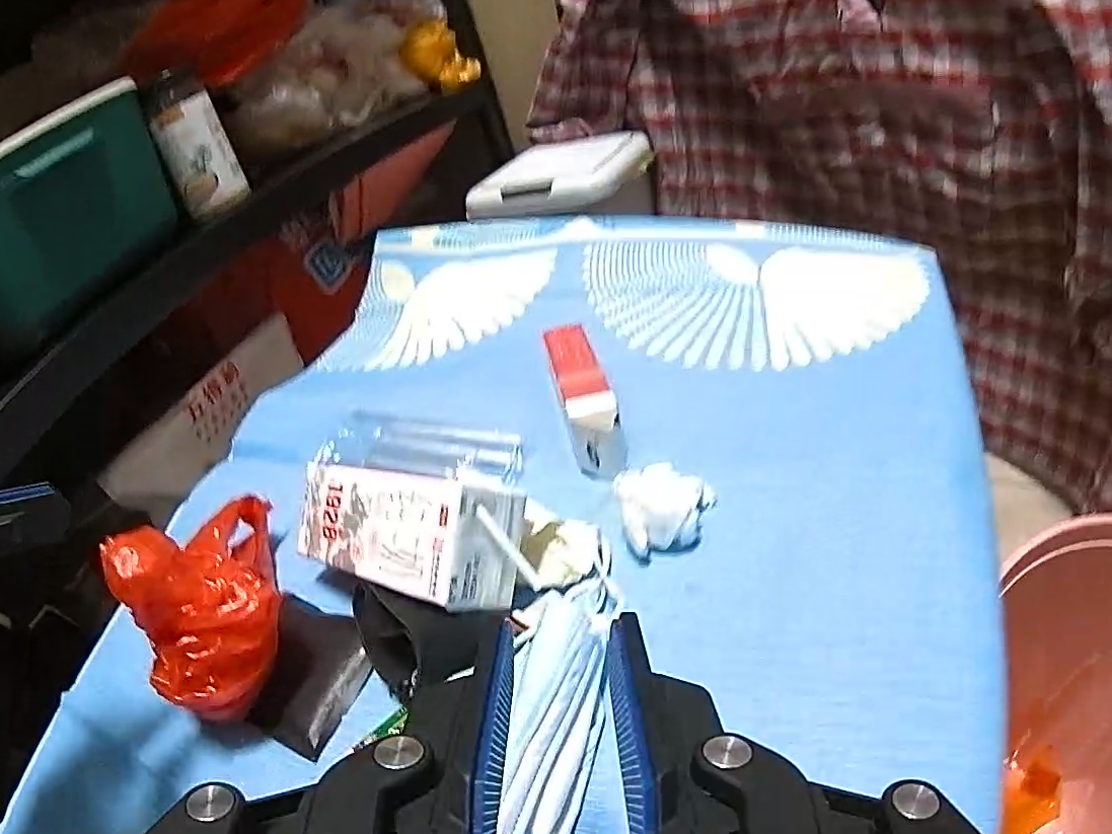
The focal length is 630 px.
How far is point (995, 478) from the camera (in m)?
0.629
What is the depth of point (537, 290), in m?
0.485
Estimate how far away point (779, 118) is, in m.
0.633
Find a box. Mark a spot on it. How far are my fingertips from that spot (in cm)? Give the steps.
Where the fingertips would meet: pixel (562, 657), depth ≈ 12.9 cm
Box: pixel (414, 536), depth ≈ 24.1 cm
Forward = object depth - fingertip depth = 24.1 - 12.9 = 11.2 cm
Right of the fingertips ≈ -5.8 cm
Down from the fingertips ≈ -1.6 cm
Total distance = √(forward² + right² + down²) = √(11.2² + (-5.8)² + (-1.6)²) = 12.7 cm
